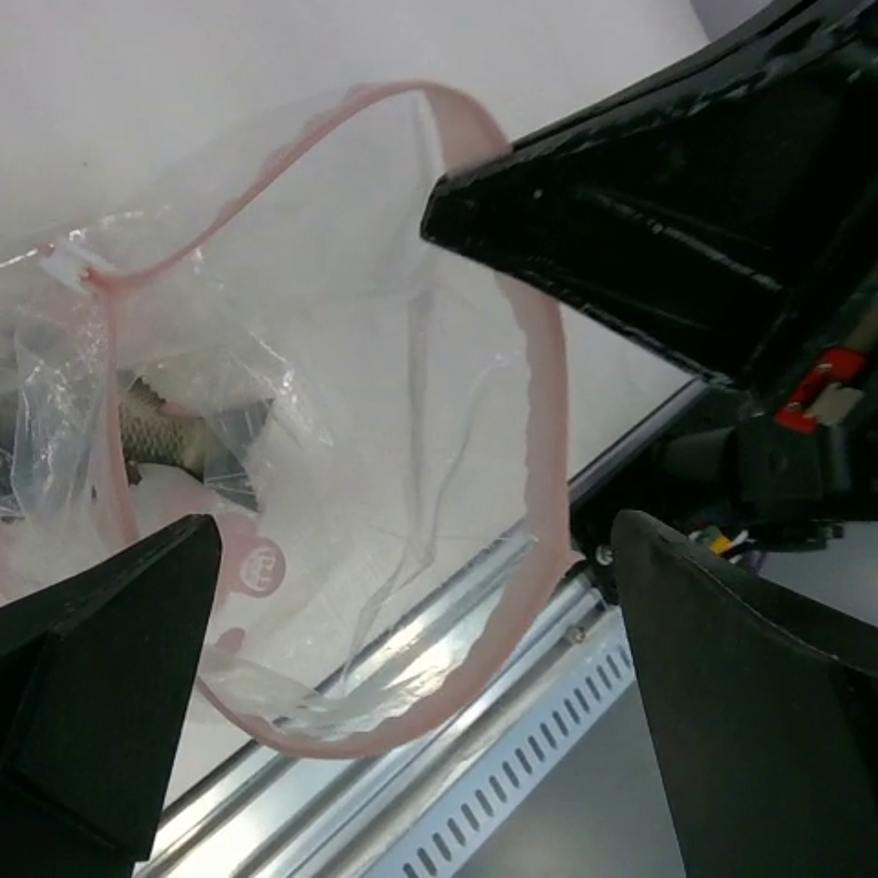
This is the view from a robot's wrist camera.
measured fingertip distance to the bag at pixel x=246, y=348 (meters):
0.247
